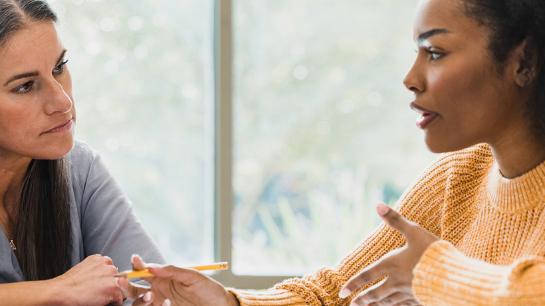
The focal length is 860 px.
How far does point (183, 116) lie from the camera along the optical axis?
3.30 meters

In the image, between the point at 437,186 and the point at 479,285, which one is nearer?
the point at 479,285

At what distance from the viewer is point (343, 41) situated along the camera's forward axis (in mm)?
3418

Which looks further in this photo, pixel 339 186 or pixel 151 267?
pixel 339 186

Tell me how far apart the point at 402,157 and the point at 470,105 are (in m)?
2.27

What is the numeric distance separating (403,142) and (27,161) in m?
2.06

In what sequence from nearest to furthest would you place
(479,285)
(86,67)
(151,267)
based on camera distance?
(479,285), (151,267), (86,67)

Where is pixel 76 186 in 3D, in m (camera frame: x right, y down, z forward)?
(-0.39, 0.07, 1.74)

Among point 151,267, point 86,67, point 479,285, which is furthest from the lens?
point 86,67

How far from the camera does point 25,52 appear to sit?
5.17 ft

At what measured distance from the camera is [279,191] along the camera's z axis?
11.0 ft

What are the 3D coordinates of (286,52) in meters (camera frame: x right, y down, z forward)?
(0.05, -0.39, 3.36)

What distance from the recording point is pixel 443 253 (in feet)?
3.39

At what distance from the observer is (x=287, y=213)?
335 centimetres

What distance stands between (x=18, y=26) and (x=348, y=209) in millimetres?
2029

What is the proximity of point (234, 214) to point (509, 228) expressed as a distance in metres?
2.11

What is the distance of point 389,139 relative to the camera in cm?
346

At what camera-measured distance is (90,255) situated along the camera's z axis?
4.92 ft

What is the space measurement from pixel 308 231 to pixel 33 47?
1946 mm

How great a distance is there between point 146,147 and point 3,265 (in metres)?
1.78

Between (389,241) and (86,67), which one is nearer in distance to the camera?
(389,241)

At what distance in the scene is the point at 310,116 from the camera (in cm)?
339

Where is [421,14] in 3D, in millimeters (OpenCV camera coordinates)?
(219, -203, 1265)
